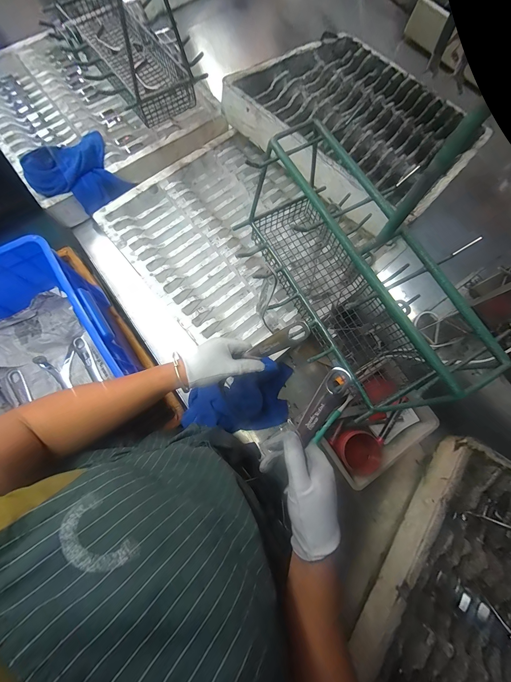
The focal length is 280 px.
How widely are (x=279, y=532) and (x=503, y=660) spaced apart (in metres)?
0.528

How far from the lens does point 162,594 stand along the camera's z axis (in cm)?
19.2

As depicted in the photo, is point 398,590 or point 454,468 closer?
point 398,590

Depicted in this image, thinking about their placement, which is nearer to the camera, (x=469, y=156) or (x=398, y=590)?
(x=398, y=590)

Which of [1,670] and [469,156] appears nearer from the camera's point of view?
[1,670]

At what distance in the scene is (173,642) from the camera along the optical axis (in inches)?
7.01

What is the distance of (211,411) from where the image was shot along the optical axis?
0.567 m

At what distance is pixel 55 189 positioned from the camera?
25.71 inches

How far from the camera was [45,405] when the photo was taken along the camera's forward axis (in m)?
0.337

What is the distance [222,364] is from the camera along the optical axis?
0.392 metres

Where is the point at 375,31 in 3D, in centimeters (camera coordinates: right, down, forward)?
(46.8, -120.9, 107.7)

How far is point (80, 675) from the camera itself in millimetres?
150

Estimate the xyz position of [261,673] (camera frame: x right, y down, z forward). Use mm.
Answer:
(4, 227, 188)

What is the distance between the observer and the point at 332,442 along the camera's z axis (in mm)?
604

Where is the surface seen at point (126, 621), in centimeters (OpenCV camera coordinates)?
(-8.2, 17.7, 17.4)

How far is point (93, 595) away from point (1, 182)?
73.60 inches

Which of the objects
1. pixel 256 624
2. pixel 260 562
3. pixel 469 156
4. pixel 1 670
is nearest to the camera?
pixel 1 670

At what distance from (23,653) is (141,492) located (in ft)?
0.351

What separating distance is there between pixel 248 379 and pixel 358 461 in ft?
0.999

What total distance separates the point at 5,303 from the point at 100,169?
1.262ft

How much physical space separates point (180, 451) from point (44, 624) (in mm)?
196

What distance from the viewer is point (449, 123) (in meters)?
0.770

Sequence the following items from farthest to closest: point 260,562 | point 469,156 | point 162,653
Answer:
point 469,156, point 260,562, point 162,653
